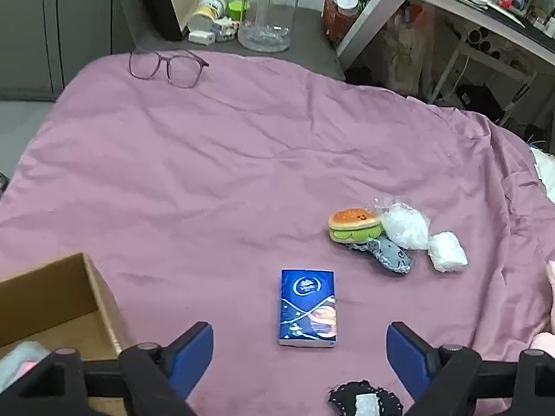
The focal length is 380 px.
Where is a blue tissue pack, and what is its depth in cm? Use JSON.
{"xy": [308, 309], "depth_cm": 34.4}
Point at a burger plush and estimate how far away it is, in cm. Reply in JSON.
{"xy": [354, 226], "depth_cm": 39.5}
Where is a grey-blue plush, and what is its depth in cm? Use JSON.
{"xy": [391, 256], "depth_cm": 39.9}
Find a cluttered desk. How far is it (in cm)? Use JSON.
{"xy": [507, 14], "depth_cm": 61.8}
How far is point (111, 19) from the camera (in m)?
0.934
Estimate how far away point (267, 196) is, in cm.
44.4
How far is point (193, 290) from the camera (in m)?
0.350
